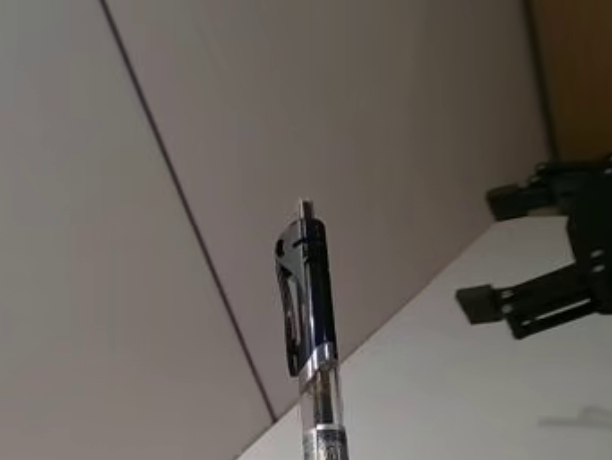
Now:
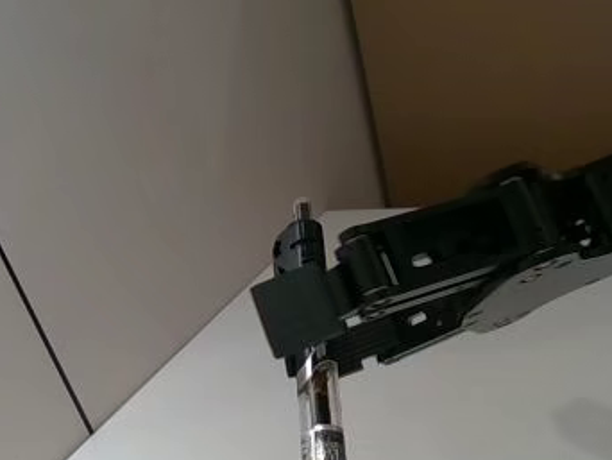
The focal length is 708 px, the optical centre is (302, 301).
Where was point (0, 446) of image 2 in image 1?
[200, 425]
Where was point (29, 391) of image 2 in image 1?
[226, 377]
